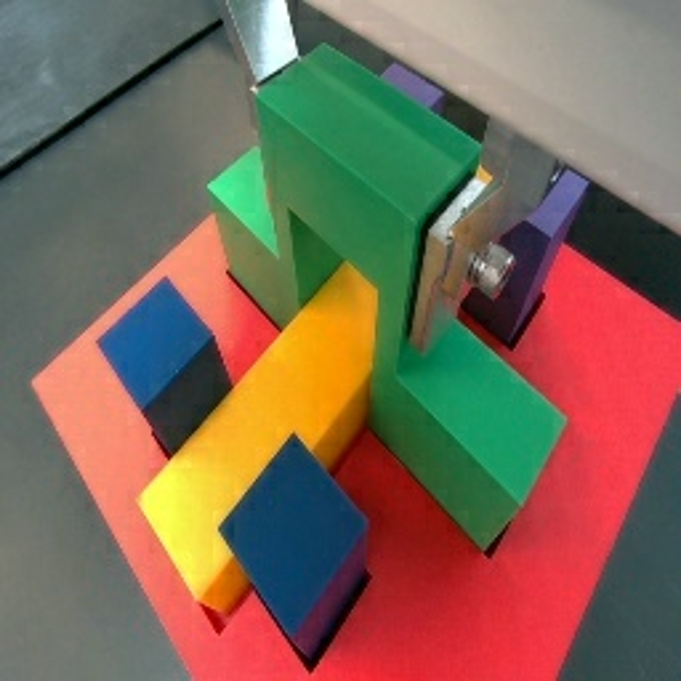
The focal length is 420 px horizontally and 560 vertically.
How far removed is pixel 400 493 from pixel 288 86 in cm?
12.2

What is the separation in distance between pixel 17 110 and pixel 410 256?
0.394 meters

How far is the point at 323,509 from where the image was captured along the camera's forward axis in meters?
0.115

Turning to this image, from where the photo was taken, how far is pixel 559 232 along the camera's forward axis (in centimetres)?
15.9

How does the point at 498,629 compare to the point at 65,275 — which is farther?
the point at 65,275

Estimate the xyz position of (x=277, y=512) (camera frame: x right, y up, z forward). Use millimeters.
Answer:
(-15, -36, 115)

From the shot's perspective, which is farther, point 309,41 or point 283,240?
point 309,41

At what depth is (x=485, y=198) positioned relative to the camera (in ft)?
0.333

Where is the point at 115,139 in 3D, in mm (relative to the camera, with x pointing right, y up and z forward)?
(-190, 132, 360)

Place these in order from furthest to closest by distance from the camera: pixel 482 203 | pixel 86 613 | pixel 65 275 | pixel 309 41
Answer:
1. pixel 309 41
2. pixel 65 275
3. pixel 86 613
4. pixel 482 203

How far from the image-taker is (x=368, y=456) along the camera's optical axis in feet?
0.584

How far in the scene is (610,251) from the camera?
0.270 m

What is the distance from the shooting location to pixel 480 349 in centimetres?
15.2

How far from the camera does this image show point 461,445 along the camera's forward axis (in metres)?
0.136

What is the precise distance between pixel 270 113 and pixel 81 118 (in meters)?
0.342

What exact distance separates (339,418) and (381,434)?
0.100ft

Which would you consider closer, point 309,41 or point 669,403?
point 669,403

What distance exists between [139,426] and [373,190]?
0.140 meters

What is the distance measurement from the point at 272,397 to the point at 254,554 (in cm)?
5.3

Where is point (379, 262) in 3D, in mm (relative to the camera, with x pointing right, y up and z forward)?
(14, 17, 123)

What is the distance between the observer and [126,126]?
0.367 metres

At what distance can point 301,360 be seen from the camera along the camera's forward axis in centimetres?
16.2

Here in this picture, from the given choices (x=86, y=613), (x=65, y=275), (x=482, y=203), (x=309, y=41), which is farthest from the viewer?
(x=309, y=41)
